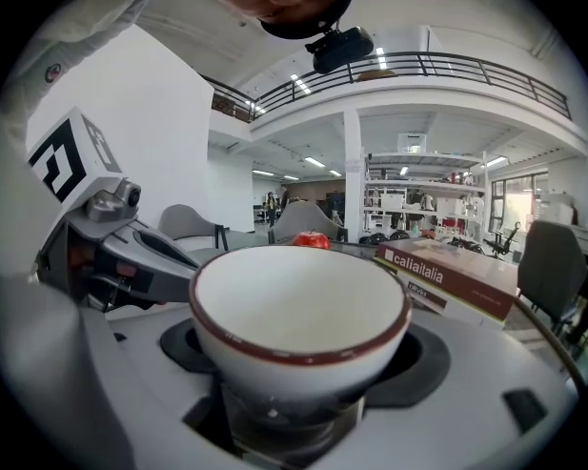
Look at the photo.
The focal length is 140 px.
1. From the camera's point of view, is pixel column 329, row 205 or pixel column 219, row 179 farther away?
Pixel column 219, row 179
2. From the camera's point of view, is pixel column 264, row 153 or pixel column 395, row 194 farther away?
Pixel column 264, row 153
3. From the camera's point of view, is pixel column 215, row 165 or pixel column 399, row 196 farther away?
Pixel column 215, row 165
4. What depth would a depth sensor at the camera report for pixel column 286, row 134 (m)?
3.35 metres
